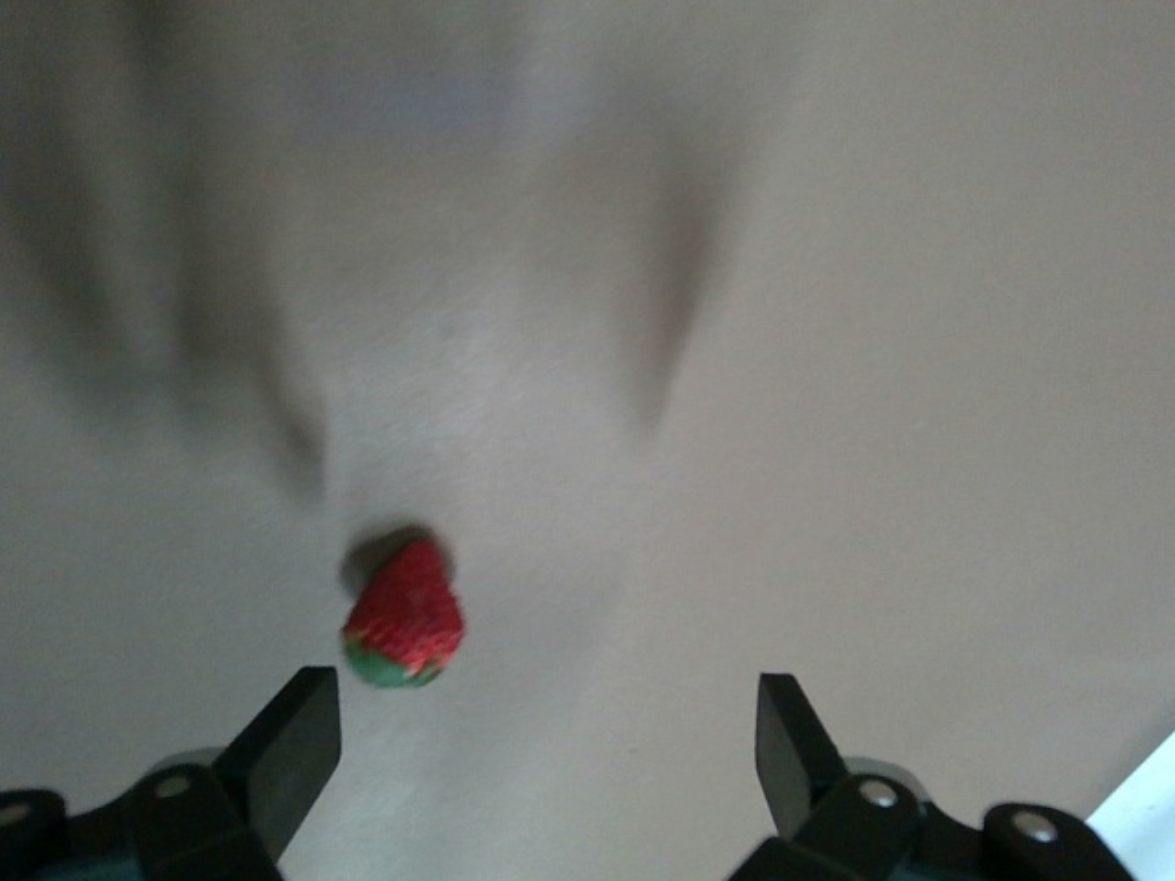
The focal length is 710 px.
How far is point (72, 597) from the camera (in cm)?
18.2
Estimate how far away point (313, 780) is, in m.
0.14
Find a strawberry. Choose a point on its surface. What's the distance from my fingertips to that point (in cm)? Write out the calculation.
Where the fingertips would meet: at (548, 717), depth ≈ 16.4 cm
Strawberry: at (406, 628), depth ≈ 18.2 cm
Forward = object depth - fingertip depth = 18.2 - 16.4 = 1.8 cm
Right of the fingertips ≈ -3.7 cm
Down from the fingertips ≈ -1.6 cm
Distance = √(forward² + right² + down²) = √(1.8² + (-3.7)² + (-1.6)²) = 4.4 cm
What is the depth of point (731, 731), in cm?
28.6
